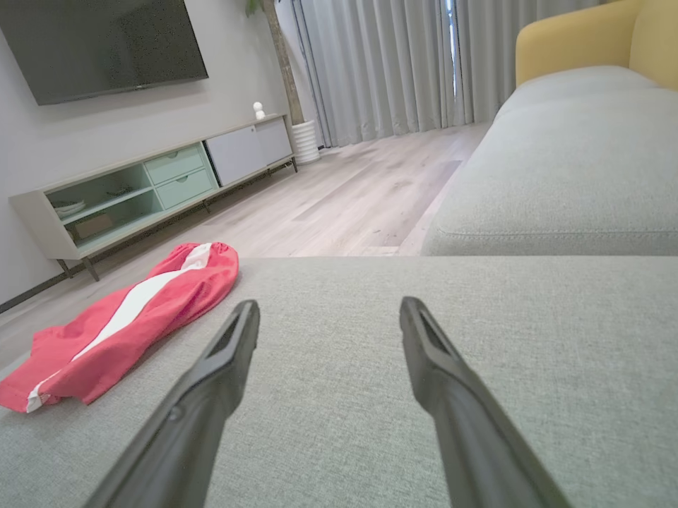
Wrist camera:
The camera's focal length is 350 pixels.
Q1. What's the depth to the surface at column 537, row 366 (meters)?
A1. 0.21

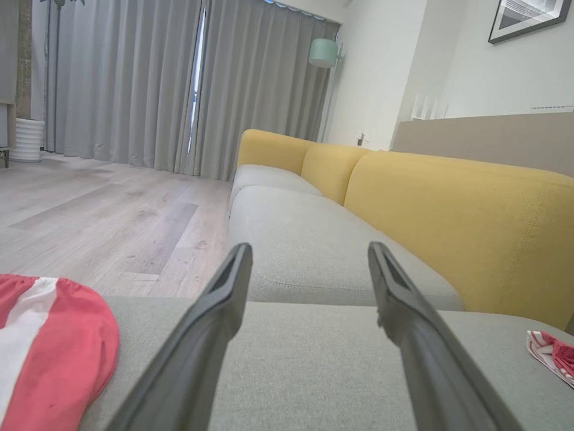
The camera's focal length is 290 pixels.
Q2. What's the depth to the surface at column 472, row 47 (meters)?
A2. 1.67

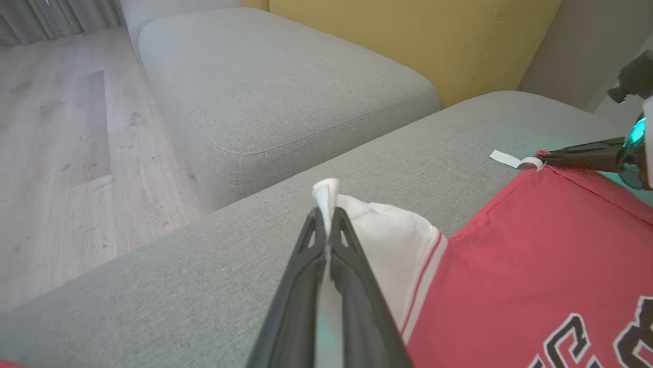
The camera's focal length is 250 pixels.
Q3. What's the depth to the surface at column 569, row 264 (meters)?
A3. 0.20

